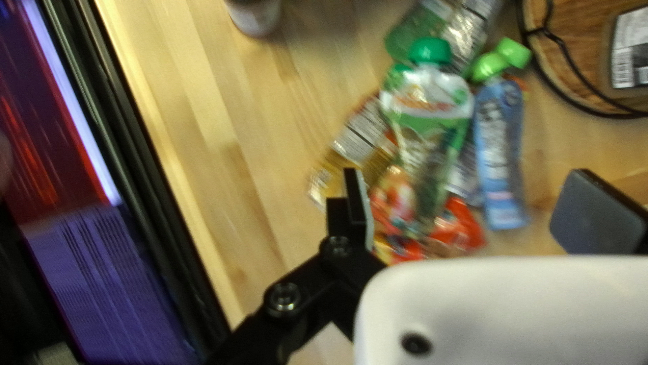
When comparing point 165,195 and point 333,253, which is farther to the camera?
point 165,195

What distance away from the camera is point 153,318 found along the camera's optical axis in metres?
0.337

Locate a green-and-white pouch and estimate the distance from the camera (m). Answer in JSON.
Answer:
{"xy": [429, 111], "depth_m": 0.288}

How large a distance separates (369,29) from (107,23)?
0.228 meters

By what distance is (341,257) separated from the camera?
0.110 m

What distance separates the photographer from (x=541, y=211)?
14.41 inches

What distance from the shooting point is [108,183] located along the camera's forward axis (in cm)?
30.7

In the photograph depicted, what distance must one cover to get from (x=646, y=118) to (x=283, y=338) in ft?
1.490

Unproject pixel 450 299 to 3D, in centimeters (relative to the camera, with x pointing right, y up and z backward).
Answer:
(3.0, -2.8, -8.0)

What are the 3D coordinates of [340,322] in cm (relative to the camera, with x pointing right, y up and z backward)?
(0.8, -4.8, -11.6)

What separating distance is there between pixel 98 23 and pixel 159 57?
0.182 feet

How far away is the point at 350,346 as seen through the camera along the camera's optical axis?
1.193 ft

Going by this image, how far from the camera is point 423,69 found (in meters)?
0.283

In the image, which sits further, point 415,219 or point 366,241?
point 415,219

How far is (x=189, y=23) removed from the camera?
30.8 cm

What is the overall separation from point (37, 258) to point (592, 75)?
1.963 ft

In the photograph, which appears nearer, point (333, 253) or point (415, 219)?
point (333, 253)

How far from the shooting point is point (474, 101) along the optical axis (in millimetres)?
296
